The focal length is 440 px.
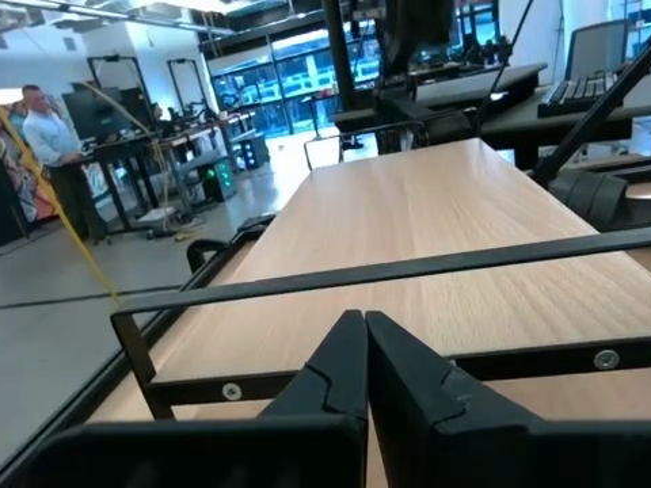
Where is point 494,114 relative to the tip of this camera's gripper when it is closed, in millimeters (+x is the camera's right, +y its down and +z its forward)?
(419, -349, 1009)

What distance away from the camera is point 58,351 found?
8.342 ft

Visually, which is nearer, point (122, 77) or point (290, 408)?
point (290, 408)

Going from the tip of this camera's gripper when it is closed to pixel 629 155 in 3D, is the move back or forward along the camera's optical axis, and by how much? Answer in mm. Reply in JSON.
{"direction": "forward", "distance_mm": 638}

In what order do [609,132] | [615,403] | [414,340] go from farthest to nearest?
[609,132]
[615,403]
[414,340]

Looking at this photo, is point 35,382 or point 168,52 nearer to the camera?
point 35,382

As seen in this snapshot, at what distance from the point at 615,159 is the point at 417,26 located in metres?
0.454

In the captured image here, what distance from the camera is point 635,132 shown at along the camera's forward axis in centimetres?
88.8

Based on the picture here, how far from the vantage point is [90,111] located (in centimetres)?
425.8

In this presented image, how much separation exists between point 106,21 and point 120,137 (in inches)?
64.92

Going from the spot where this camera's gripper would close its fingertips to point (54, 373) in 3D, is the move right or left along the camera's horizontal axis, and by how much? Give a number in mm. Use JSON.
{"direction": "left", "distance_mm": 1459}

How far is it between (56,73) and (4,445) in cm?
441.5

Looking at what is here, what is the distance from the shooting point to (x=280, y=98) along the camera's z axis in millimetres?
4779

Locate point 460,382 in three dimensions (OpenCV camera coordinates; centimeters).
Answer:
(2.1, 2.2, 6.8)

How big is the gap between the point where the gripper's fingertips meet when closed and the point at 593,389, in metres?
0.279

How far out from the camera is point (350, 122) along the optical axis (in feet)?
4.023

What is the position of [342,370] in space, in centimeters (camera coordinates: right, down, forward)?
(0.3, 2.1, 7.3)

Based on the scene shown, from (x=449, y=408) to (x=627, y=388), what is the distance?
31.9 centimetres

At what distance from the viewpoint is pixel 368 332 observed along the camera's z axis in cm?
9.1

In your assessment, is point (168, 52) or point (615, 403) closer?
point (615, 403)

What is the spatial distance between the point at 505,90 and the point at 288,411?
1257 millimetres

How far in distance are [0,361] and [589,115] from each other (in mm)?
3132

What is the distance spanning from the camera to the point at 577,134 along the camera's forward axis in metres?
0.667

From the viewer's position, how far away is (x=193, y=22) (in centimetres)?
509.1

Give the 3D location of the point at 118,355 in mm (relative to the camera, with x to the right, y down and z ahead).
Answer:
(-221, 120, 464)

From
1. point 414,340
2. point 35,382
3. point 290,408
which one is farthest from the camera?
point 35,382

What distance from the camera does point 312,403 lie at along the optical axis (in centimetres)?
6.2
